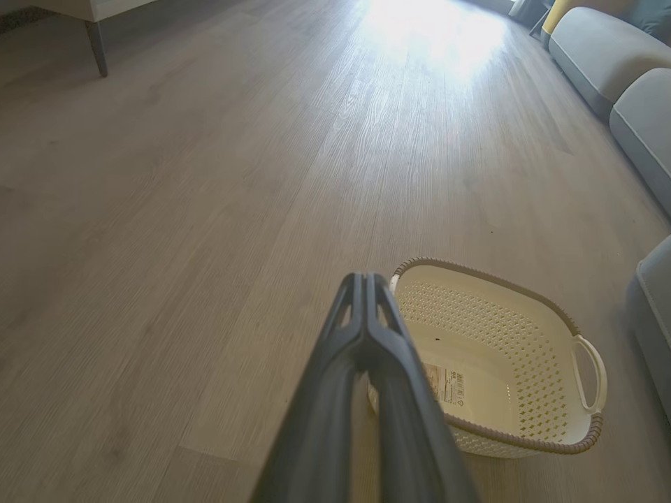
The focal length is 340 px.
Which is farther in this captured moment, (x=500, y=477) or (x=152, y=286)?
(x=152, y=286)

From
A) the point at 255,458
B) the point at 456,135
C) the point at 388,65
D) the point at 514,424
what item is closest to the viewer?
the point at 255,458

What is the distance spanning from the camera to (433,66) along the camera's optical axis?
1.522 metres

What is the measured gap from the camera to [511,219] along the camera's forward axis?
2.870 ft

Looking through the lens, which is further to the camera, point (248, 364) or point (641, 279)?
point (641, 279)

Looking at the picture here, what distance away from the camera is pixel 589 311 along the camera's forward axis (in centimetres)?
70.6

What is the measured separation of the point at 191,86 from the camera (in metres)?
0.999

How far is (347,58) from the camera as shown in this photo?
1373 mm

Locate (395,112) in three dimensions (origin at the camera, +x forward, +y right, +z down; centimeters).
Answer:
(114.6, 20.7, -48.2)

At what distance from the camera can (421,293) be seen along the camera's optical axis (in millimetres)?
545

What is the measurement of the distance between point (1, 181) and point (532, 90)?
2.013 m

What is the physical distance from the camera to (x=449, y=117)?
1.209 meters

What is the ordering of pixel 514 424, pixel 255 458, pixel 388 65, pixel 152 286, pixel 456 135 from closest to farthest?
pixel 255 458 < pixel 514 424 < pixel 152 286 < pixel 456 135 < pixel 388 65

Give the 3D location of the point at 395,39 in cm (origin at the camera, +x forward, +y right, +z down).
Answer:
(166.1, 29.9, -108.3)

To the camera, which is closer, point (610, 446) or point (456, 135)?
point (610, 446)

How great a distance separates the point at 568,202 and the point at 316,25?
1.335 metres

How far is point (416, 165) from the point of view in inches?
37.64

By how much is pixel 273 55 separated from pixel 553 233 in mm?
1123

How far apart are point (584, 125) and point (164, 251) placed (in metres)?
1.784

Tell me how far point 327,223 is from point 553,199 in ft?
2.425

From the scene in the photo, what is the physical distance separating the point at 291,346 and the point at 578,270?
725 mm

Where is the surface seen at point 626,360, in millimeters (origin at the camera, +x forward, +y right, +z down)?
(636, 602, 228)

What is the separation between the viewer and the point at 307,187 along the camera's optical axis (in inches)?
31.82
